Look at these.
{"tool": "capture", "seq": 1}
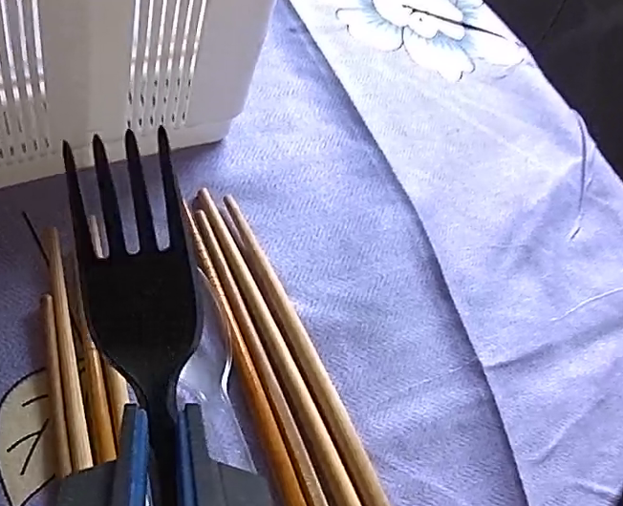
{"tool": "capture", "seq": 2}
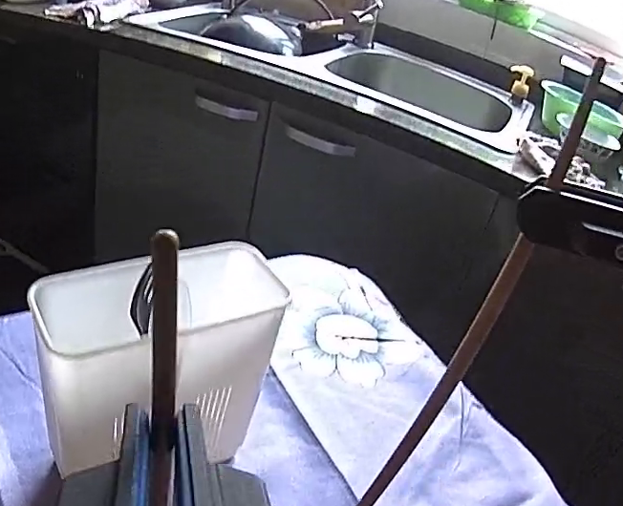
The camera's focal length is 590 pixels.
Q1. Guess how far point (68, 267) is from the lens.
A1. about 145.8 cm

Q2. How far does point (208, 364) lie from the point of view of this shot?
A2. about 32.5 cm

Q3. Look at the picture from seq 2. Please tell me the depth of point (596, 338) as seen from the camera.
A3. about 87.4 cm

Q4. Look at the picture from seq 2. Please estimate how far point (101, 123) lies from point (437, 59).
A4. about 78.6 cm

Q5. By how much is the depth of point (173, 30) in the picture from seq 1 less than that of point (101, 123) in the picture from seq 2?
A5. 99.1 cm

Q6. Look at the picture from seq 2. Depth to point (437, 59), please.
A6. about 133.2 cm

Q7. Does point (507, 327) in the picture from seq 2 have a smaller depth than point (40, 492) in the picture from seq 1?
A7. no

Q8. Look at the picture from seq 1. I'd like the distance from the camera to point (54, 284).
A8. about 19.1 cm

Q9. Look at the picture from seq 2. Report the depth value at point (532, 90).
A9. about 120.4 cm

